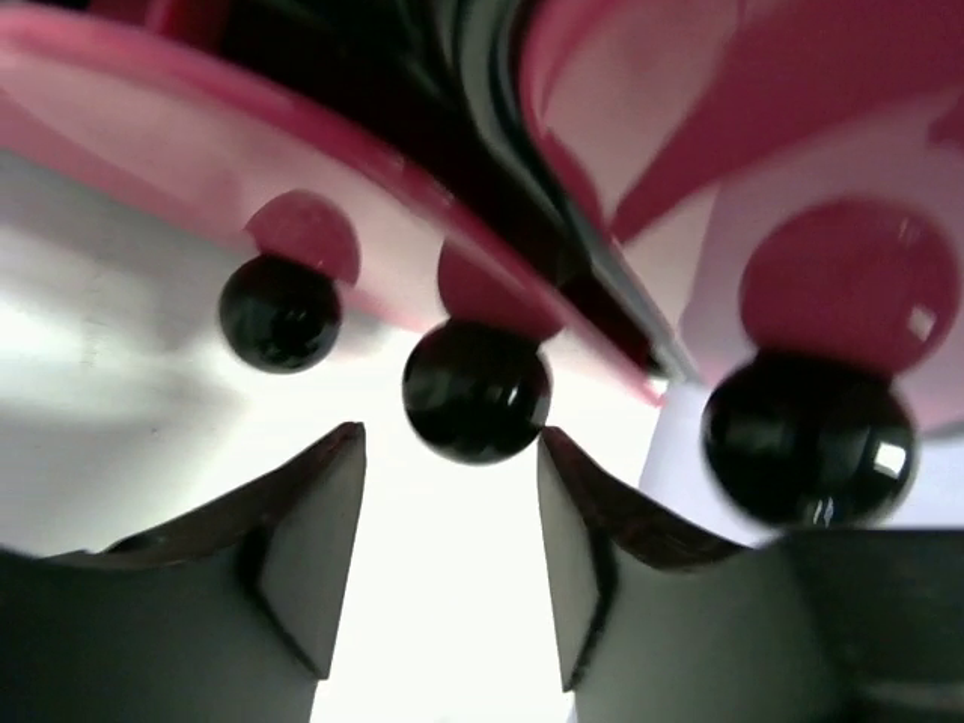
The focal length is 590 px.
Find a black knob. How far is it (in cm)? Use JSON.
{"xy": [476, 384], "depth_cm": 11.0}
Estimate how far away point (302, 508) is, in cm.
9.4
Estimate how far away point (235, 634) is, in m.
0.069
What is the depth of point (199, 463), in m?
0.181
